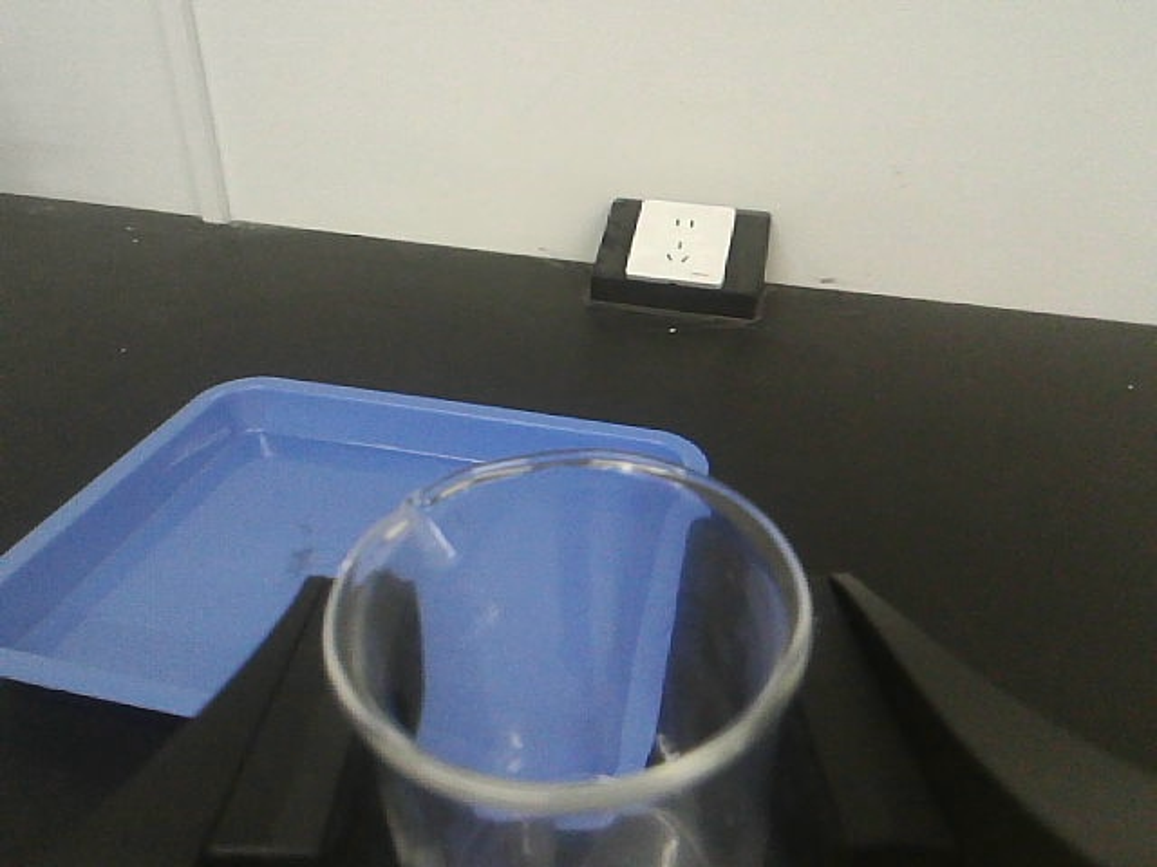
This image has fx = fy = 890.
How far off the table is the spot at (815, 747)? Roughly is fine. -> Approximately 0.25 m
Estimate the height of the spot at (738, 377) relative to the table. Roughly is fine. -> Approximately 0.00 m
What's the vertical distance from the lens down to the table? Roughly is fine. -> Approximately 0.32 m
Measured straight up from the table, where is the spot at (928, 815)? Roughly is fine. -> Approximately 0.25 m
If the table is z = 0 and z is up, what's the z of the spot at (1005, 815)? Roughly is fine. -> Approximately 0.26 m
